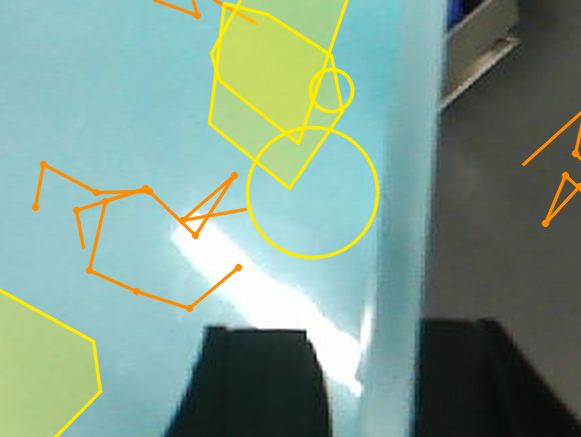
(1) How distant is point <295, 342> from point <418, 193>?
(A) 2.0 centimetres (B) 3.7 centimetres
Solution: (A)
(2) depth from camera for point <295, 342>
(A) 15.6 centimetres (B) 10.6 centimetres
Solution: (B)
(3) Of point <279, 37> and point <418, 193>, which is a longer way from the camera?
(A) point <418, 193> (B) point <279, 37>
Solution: (B)
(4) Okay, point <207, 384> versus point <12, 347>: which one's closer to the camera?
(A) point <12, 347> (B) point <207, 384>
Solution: (B)
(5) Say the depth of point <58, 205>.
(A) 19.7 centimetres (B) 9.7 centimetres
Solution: (A)
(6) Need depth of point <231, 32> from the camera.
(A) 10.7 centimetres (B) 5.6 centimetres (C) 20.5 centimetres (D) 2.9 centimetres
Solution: (C)
